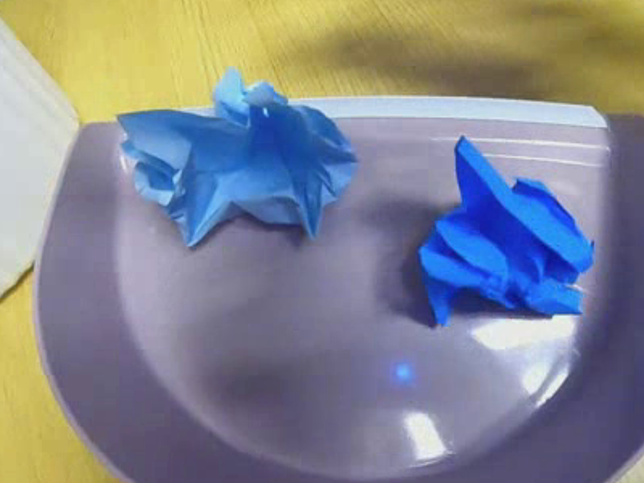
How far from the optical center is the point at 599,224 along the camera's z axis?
150 mm

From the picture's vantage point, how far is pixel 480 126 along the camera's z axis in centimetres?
15.8

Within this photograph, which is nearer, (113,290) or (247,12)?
(113,290)

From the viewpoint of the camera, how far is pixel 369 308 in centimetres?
15.1

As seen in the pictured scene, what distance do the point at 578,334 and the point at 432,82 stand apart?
0.14 m

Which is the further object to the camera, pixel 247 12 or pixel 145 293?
pixel 247 12

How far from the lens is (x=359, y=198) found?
0.16 m

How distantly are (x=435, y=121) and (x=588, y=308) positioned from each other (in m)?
0.08

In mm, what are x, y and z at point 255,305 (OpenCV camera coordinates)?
(-21, 22, 155)

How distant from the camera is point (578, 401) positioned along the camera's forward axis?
127 mm

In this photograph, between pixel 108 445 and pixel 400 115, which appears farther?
pixel 400 115

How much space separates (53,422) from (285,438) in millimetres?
106

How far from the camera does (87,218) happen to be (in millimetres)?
155

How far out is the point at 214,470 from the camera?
12.4cm

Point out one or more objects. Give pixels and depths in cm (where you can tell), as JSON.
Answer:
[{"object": "darker blue wad", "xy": [507, 245]}, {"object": "dustpan", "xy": [377, 375], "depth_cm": 14.3}]

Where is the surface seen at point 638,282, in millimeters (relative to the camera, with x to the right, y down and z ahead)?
(96, 11, 135)

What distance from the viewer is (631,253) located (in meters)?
0.14

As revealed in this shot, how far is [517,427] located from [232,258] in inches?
4.11
